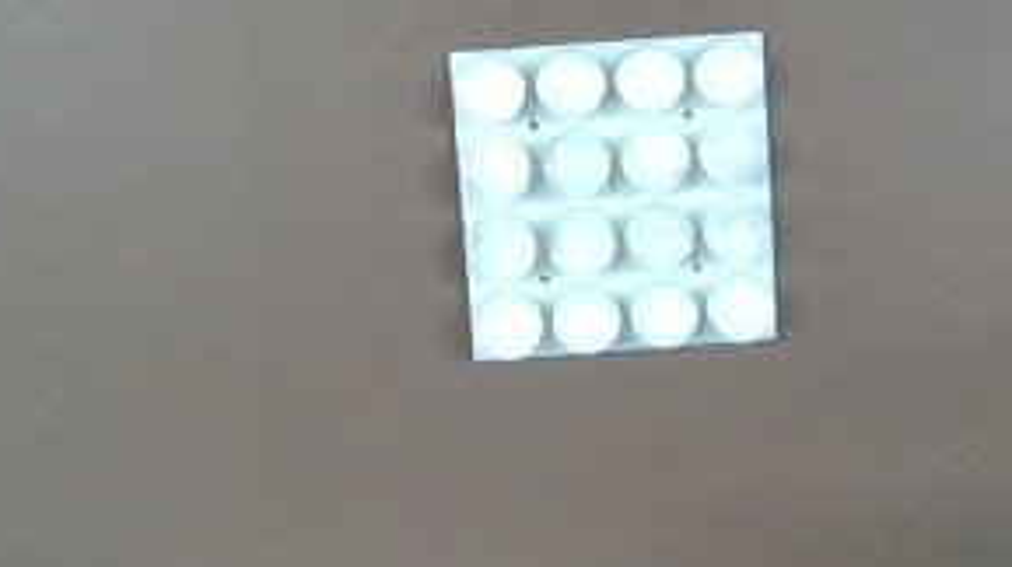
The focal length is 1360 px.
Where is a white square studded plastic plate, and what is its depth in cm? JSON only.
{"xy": [611, 155], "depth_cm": 55.4}
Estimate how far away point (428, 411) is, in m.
0.57
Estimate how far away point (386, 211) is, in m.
0.56
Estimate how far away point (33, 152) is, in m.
0.55
